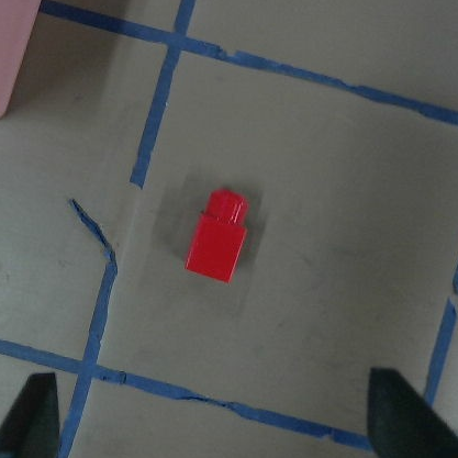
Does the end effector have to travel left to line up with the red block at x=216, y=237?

No.

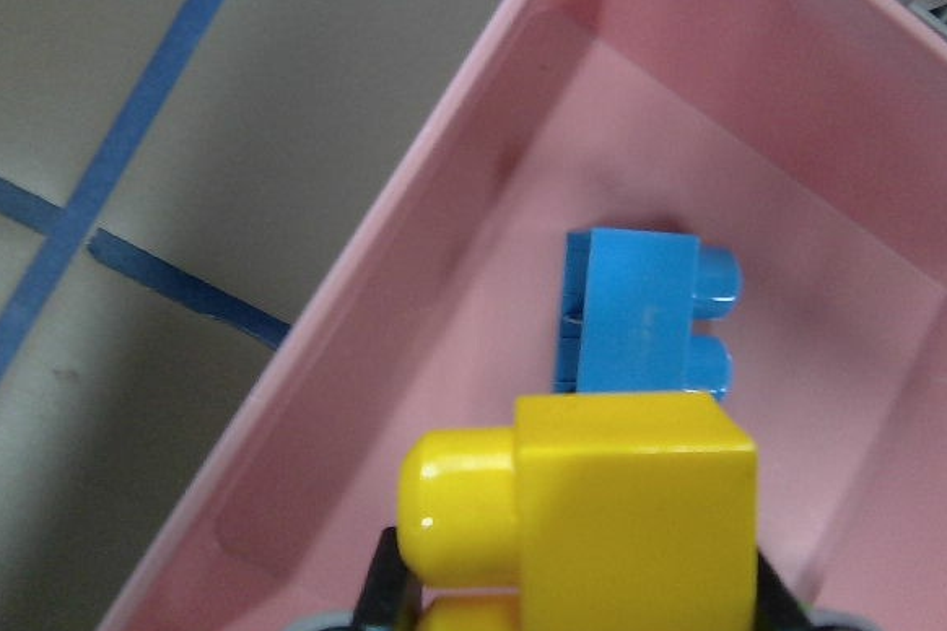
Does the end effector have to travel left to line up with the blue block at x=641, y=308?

No.

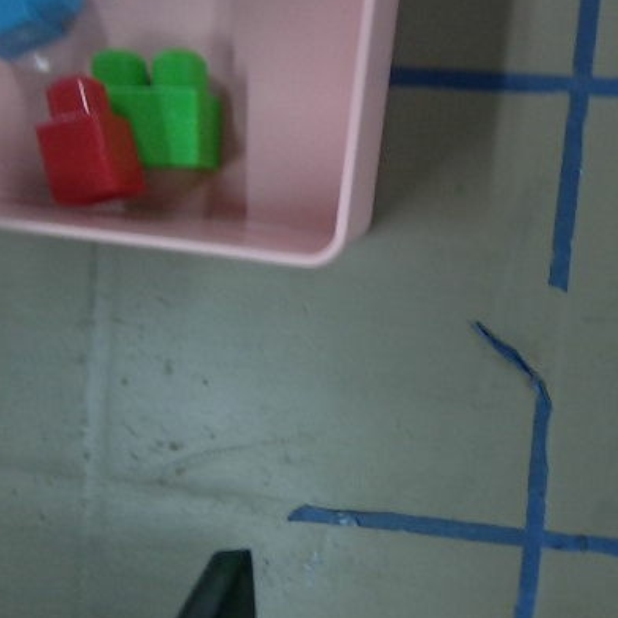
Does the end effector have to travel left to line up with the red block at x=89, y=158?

Yes.

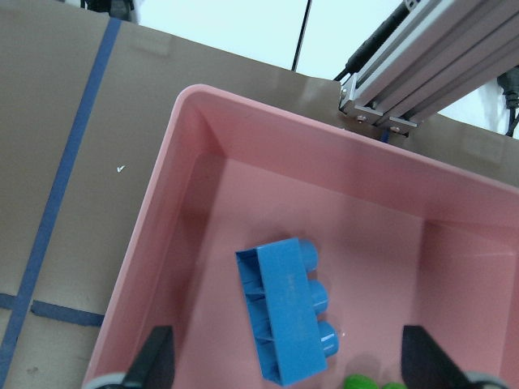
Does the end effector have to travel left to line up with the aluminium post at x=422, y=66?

No.

